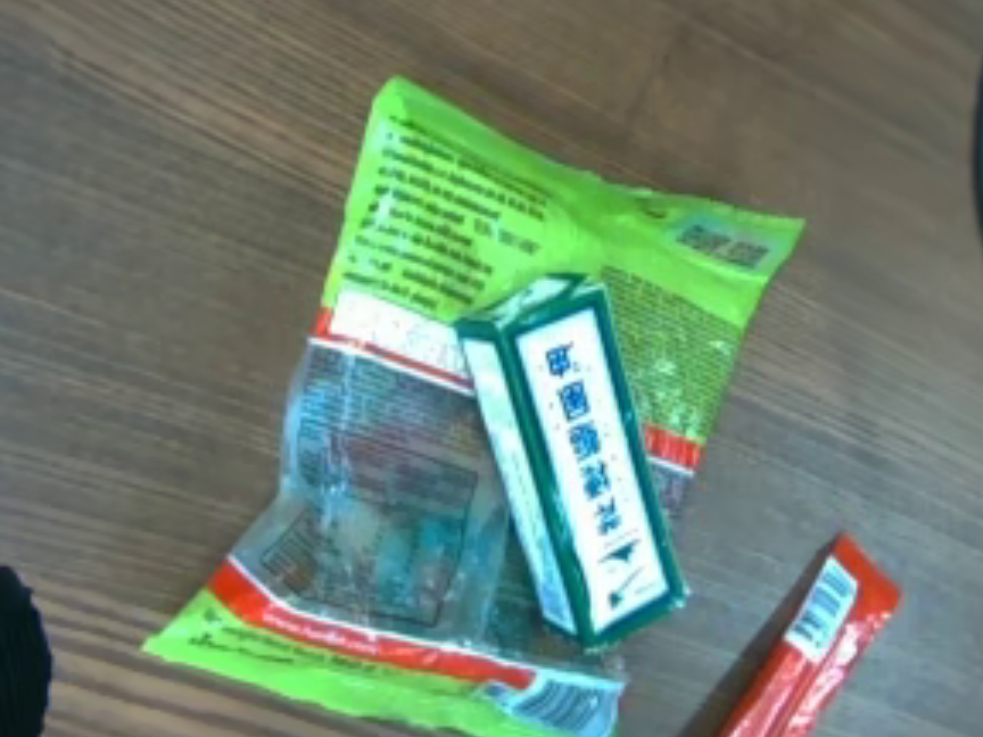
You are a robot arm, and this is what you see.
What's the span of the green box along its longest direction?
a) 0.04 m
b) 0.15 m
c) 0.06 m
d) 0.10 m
d
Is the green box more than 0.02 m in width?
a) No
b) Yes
b
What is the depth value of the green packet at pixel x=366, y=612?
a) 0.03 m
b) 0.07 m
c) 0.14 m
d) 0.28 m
d
